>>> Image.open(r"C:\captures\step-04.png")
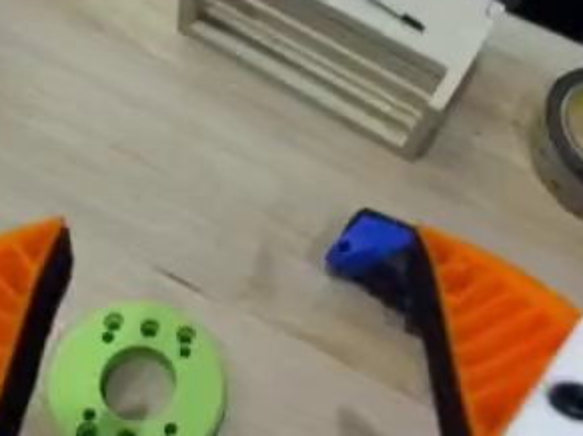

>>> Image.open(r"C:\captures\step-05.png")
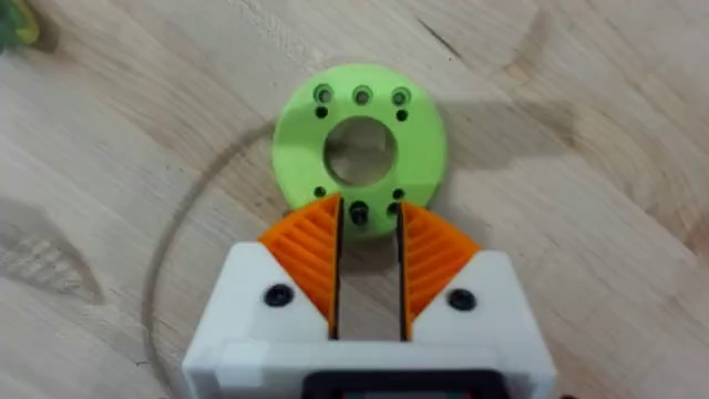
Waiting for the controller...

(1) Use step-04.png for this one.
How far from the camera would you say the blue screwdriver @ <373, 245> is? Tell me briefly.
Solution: Close to 406 millimeters.
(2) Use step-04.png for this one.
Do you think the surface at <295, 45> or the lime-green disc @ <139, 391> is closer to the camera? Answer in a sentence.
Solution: The lime-green disc @ <139, 391> sits closer.
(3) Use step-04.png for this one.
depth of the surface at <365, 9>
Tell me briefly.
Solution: 465 millimeters or so.
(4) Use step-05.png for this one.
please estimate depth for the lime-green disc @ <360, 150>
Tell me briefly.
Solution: 217 millimeters from the camera.
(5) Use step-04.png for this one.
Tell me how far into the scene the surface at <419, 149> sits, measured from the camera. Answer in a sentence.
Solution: I'd estimate 486 millimeters.
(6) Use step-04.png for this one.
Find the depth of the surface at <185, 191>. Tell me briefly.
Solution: Roughly 438 millimeters from the viewpoint.
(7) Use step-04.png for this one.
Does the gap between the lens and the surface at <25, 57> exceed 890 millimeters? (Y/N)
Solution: N.
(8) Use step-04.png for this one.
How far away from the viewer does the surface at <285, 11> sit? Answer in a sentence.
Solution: The camera is 475 millimeters from the surface at <285, 11>.
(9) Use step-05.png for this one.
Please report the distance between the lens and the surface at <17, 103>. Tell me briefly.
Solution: Approximately 211 millimeters.
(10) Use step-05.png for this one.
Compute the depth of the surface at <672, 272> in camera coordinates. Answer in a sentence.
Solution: It's 236 millimeters away.
